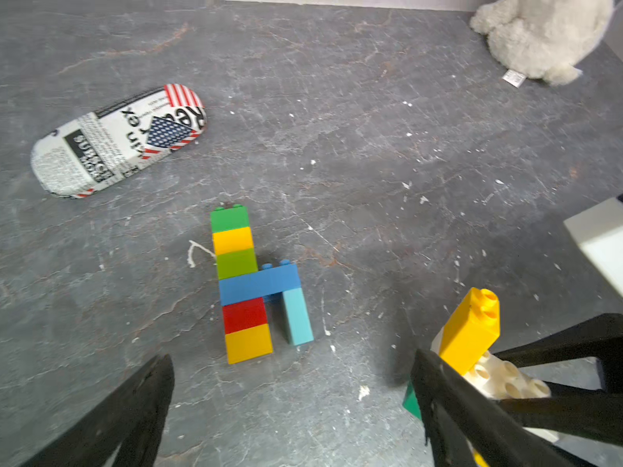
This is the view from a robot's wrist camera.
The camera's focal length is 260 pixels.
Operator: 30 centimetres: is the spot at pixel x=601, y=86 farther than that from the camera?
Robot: Yep
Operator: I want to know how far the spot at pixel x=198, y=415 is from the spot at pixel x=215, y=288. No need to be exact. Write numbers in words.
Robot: Nine centimetres
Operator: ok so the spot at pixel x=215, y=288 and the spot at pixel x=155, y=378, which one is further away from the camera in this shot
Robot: The spot at pixel x=215, y=288
